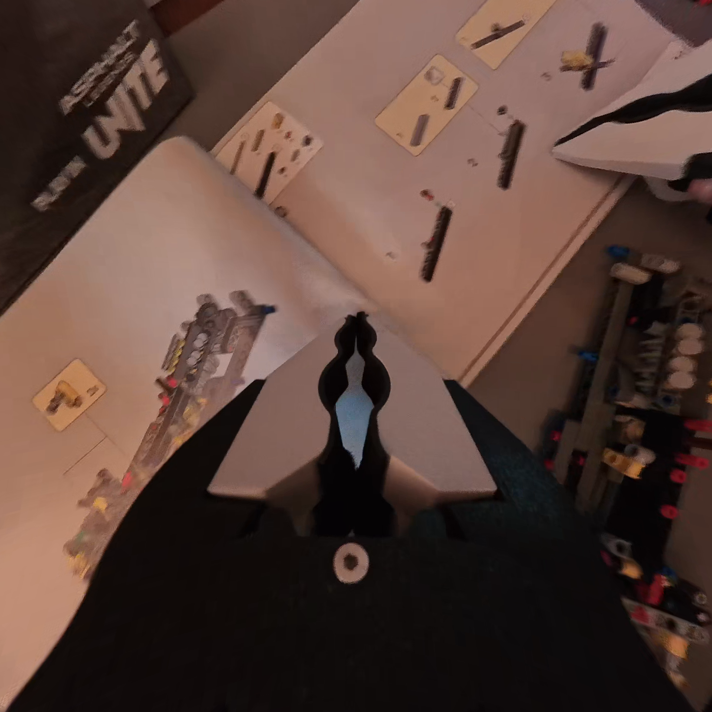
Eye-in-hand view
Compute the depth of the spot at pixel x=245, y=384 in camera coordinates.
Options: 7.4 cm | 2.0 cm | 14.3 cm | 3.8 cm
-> 14.3 cm
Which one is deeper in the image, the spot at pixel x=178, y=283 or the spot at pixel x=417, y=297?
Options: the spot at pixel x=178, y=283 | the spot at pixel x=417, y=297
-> the spot at pixel x=417, y=297
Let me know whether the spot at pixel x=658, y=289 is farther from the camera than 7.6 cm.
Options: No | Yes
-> Yes
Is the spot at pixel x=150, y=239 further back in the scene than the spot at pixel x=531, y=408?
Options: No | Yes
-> No
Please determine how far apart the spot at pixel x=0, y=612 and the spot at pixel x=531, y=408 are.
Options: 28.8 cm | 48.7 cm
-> 28.8 cm
